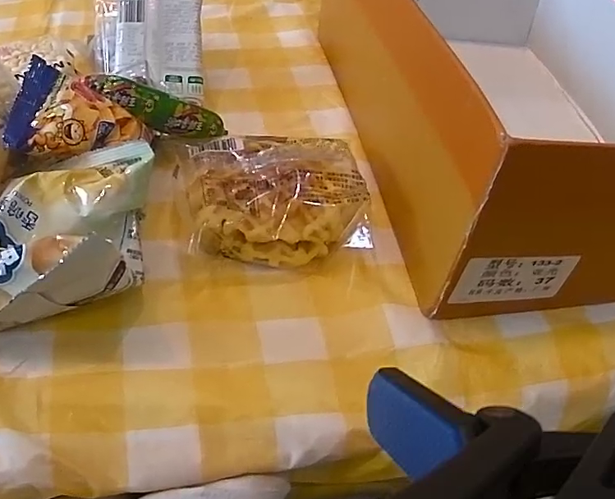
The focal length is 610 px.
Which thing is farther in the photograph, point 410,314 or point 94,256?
point 410,314

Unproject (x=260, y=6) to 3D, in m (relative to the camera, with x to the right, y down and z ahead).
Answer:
(-0.037, -0.222, 0.538)

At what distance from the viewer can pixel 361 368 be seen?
0.300 metres

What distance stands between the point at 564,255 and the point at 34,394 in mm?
271

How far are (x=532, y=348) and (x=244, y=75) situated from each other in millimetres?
284

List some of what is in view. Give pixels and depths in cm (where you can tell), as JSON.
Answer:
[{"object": "pale blue-and-white bag", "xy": [50, 246], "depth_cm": 24.2}, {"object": "colourful chip bag", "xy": [75, 128], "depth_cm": 27.5}, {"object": "empty orange box", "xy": [510, 130]}]

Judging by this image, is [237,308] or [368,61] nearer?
[237,308]

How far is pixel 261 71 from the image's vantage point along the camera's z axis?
18.12 inches

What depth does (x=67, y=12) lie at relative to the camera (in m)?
0.494

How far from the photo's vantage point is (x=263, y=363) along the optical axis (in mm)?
293

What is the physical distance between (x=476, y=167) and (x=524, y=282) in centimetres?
8.4

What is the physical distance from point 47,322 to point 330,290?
147 millimetres

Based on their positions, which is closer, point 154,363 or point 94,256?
point 94,256

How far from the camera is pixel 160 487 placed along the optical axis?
243 mm

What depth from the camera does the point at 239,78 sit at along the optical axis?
1.476 feet

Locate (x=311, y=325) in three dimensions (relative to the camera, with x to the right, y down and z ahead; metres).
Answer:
(0.003, 0.038, 0.313)

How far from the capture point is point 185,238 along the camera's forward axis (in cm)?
33.9

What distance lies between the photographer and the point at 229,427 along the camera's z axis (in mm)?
267
